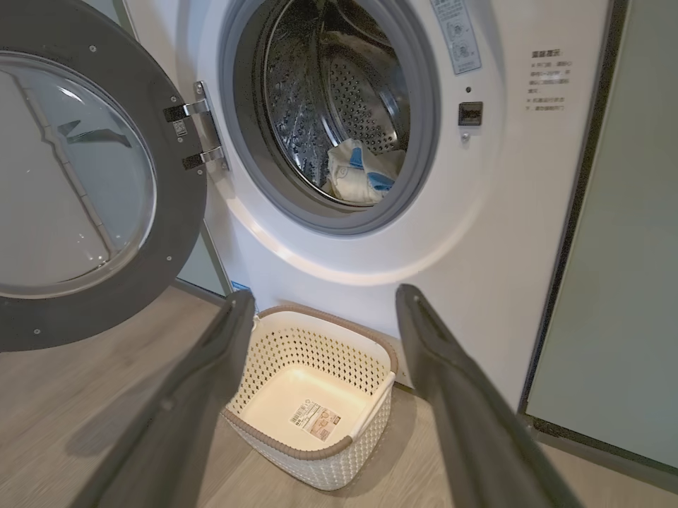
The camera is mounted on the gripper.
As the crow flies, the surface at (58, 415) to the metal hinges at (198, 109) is 714 millimeters.
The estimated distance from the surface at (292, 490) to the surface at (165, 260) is 401 millimeters.
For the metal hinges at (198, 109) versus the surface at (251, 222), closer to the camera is the metal hinges at (198, 109).
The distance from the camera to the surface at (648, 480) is 460 millimeters.
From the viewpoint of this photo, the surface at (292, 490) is 508 millimeters away.
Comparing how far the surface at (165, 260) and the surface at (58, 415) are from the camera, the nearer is the surface at (165, 260).
